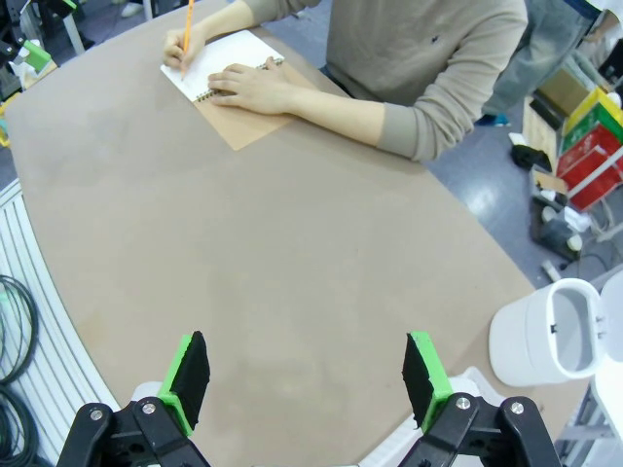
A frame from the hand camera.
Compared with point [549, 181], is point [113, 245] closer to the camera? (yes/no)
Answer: Yes
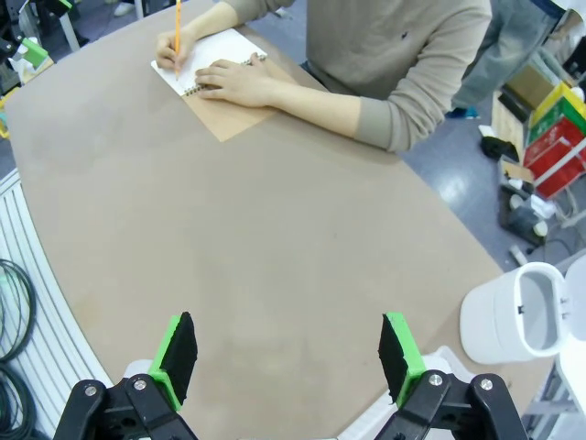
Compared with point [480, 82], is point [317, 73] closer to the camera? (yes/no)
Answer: Yes
